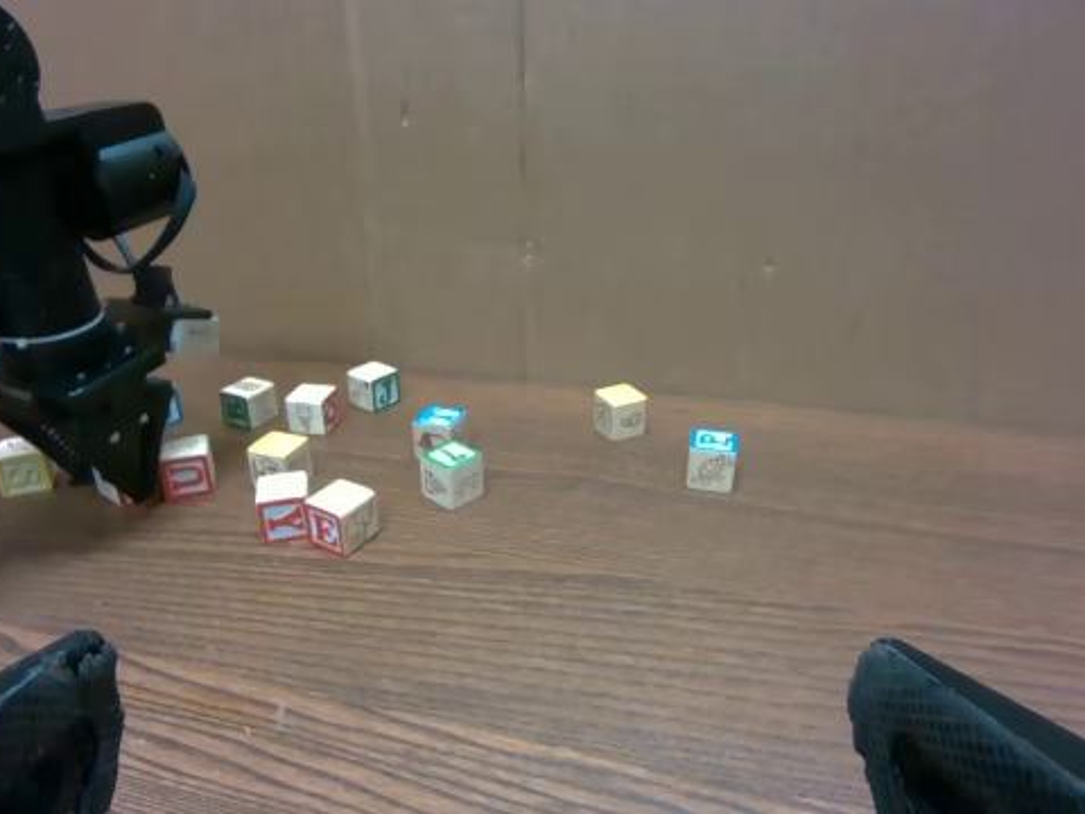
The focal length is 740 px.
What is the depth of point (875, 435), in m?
0.545
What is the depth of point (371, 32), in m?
0.567
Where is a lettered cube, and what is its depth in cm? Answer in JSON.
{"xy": [344, 505], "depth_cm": 42.1}
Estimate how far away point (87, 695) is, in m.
0.087
